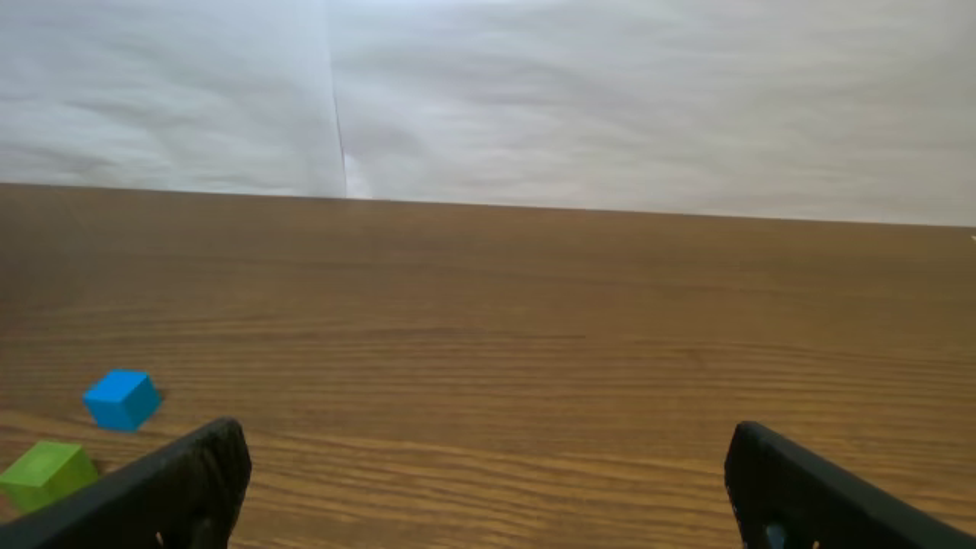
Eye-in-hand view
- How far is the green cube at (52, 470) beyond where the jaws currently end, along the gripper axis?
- Along where the gripper points, the separation between its tips and the green cube at (52, 470) is 4.1 in.
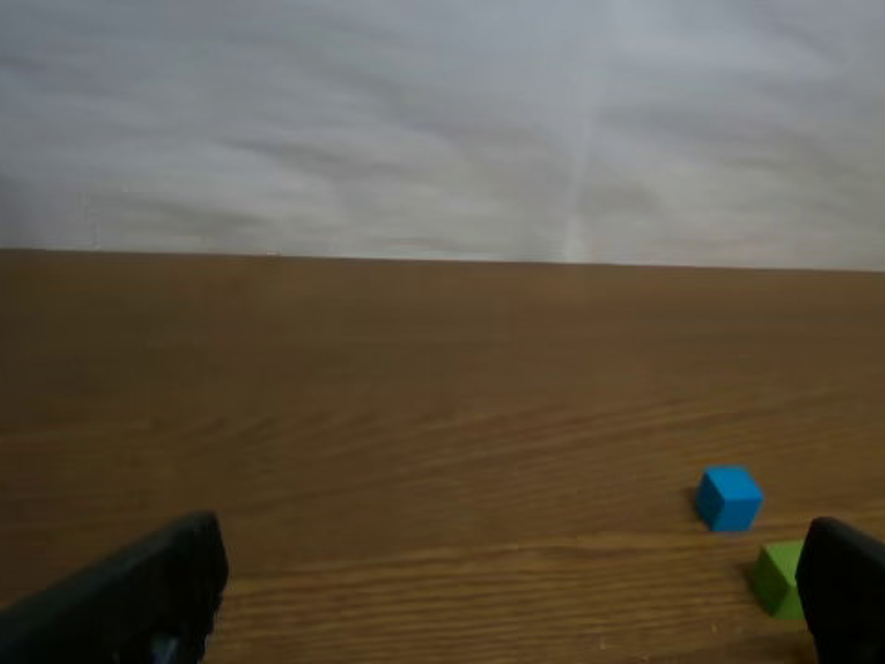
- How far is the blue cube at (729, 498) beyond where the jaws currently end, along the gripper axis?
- Along where the gripper points, the separation between its tips and the blue cube at (729, 498) is 8.0 in.
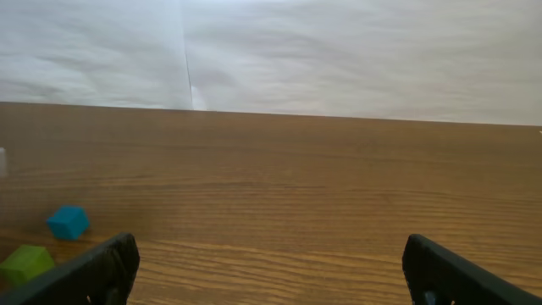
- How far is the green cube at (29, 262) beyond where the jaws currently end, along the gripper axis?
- Along where the gripper points, the separation between its tips and the green cube at (29, 262) is 4.1 in.
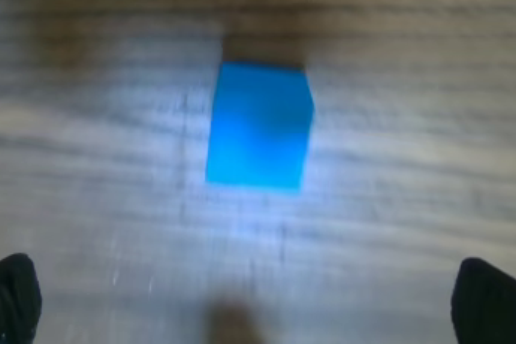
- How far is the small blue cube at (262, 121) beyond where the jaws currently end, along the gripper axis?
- Along where the gripper points, the separation between its tips and the small blue cube at (262, 121) is 1.5 in.
